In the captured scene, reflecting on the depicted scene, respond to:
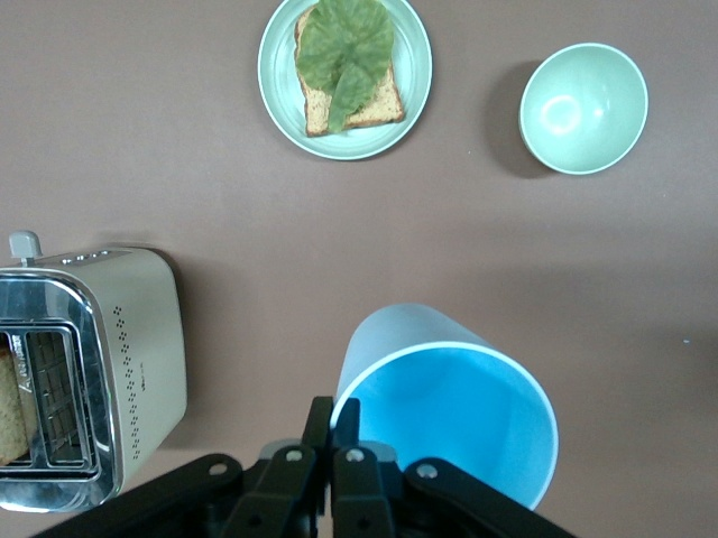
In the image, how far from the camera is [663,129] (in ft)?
1.70

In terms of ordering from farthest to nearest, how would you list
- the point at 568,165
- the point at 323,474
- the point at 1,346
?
the point at 568,165, the point at 1,346, the point at 323,474

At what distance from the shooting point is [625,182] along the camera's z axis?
1.737 feet

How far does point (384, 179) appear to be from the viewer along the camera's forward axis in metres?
0.54

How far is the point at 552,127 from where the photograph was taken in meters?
0.51

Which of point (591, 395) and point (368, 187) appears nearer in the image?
point (368, 187)

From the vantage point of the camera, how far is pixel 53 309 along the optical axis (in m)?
0.40

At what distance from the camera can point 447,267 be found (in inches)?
21.92

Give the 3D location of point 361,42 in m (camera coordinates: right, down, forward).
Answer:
(-0.001, -0.259, 0.482)

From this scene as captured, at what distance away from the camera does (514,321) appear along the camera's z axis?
56.7 centimetres

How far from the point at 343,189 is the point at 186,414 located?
0.38 m

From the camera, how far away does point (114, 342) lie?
1.381 feet

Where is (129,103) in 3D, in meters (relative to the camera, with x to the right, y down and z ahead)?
(-0.286, -0.209, 0.530)

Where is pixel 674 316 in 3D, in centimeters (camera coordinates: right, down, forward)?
(40.5, 5.6, 55.9)

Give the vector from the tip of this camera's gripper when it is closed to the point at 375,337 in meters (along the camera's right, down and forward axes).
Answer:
(0.015, -0.038, 0.001)

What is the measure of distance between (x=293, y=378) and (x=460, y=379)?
1.347ft

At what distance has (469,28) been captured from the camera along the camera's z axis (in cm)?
50.2

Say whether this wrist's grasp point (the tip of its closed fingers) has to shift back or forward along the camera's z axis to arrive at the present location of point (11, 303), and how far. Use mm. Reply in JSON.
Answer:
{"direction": "forward", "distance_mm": 231}

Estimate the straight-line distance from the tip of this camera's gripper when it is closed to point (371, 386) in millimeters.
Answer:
76

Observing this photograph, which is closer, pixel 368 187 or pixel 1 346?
pixel 1 346

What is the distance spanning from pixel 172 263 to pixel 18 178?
0.724ft

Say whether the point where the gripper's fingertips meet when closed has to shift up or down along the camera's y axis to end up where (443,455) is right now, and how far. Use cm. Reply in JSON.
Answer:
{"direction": "down", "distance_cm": 1.9}

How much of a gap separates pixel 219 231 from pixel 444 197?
11.38 inches

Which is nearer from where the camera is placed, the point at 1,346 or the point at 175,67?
the point at 1,346

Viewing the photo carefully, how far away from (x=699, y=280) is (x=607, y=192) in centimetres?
16.9

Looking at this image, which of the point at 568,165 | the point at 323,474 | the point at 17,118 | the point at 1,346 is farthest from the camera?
the point at 17,118

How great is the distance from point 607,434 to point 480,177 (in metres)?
0.39
